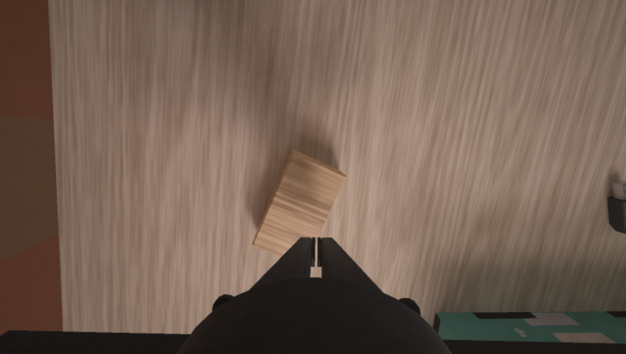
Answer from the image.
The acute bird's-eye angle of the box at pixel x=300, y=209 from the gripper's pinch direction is 66°.
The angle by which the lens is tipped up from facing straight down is 11°.
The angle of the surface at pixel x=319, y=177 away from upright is 90°.
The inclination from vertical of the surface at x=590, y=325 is 0°.
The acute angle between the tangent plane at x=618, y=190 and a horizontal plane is 88°.
